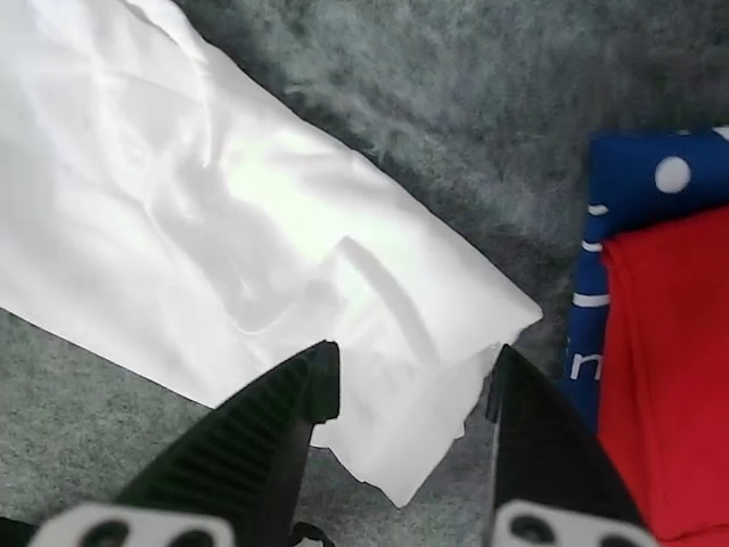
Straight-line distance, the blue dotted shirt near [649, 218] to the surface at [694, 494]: 10 centimeters.
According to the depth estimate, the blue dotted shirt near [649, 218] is 16 centimeters from the camera.
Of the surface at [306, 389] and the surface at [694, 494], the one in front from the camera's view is the surface at [306, 389].
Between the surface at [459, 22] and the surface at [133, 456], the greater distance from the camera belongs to the surface at [133, 456].
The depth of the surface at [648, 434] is 18 centimeters.
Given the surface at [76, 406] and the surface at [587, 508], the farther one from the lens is the surface at [76, 406].
